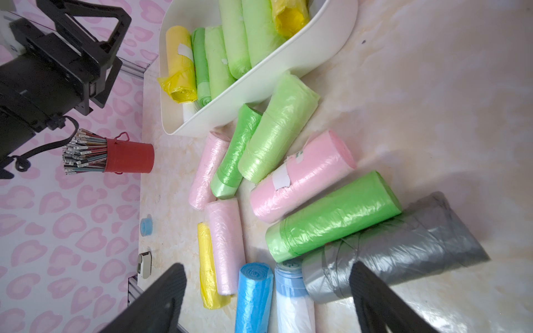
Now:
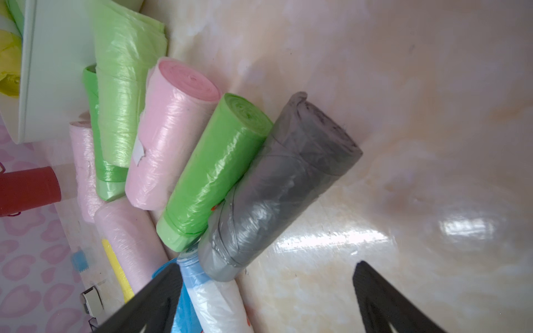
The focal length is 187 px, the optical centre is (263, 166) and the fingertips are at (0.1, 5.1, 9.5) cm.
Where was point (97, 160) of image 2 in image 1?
[222, 165]
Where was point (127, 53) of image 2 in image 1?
[293, 112]
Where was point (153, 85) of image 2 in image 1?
[316, 145]
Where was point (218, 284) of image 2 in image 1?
[308, 303]
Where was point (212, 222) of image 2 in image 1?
[329, 255]
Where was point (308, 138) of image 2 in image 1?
[455, 235]
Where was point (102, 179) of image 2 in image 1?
[221, 181]
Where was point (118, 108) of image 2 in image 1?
[266, 142]
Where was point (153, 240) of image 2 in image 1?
[240, 240]
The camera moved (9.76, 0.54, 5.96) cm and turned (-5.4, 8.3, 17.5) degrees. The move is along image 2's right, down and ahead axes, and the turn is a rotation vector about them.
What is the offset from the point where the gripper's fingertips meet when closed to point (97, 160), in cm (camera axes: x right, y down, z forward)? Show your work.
Same point in image 1: (222, 165)
Lens distortion: small
With the camera's turn undone = (222, 165) rotated by (5.4, -8.3, -17.5) degrees = (192, 164)
Disparity in x = 192 - 97 = 95 px
Pixels from centre = 192 - 263 = -71 px
Depth = (focal length * move right - pixels from centre * move ahead) / disparity = (187 * 9.76 - (-71) * 5.96) / 95 = (1825.12 - (-423.16)) / 95 = 2248.28 / 95 = 23.7 cm
Right of the camera ~ -21.2 cm
Down from the camera ~ -0.8 cm
Offset = (right, down, depth) - fingertips = (-21.2, -0.8, 23.7) - (0.1, 5.1, 9.5) = (-21.3, -5.9, 14.2) cm
Is that point where the fingertips would close? no
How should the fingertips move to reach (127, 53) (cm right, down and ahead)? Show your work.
Same point in image 1: (293, 112)
Lens distortion: small
With the camera's turn undone = (293, 112) rotated by (5.4, -8.3, -17.5) degrees = (246, 90)
Disparity in x = 246 - 127 = 119 px
Pixels from centre = 246 - 263 = -17 px
Depth = (focal length * move right - pixels from centre * move ahead) / disparity = (187 * 9.76 - (-17) * 5.96) / 119 = (1825.12 - (-101.32)) / 119 = 1926.44 / 119 = 16.2 cm
Right of the camera ~ -11.9 cm
Down from the camera ~ -9.2 cm
Offset = (right, down, depth) - fingertips = (-11.9, -9.2, 16.2) - (0.1, 5.1, 9.5) = (-12.0, -14.3, 6.7) cm
Is that point where the fingertips would close? no
